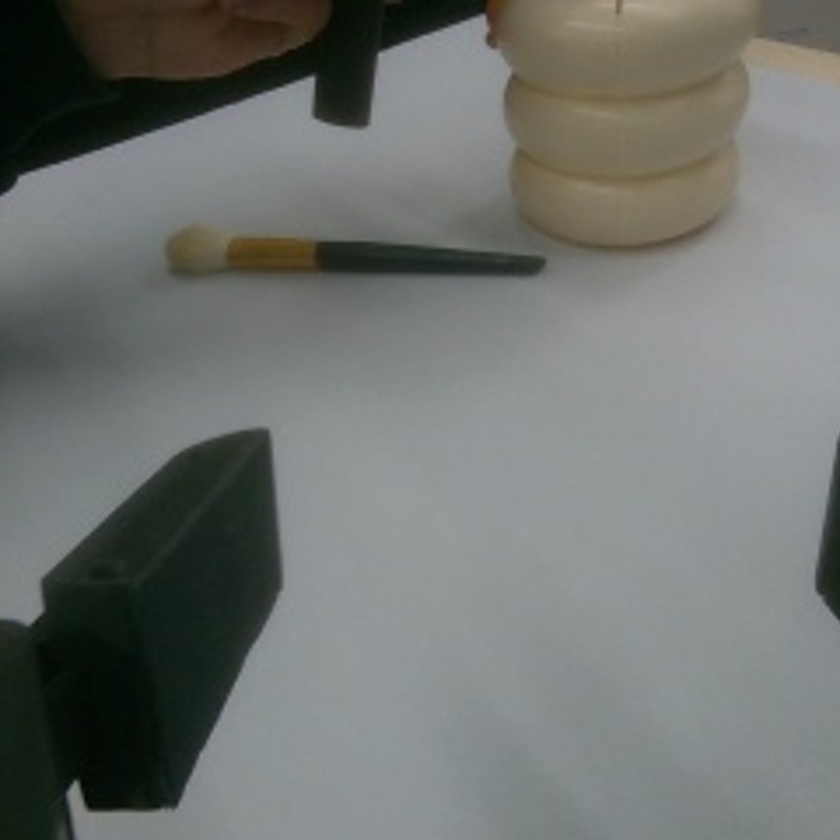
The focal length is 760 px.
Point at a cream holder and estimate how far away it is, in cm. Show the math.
Position in the image: (624, 92)
Opposite edges: (509, 122), (740, 122)
Apparent size = 740 - 509 = 231 px
Actual size ≈ 9.1 cm
Distance = focal length × actual size / apparent size = 760 × 9.1 / 231 = 29.9 cm
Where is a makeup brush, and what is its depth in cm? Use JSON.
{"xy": [204, 253], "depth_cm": 35.0}
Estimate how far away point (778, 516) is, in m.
0.219
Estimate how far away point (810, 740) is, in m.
0.173
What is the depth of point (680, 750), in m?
0.175
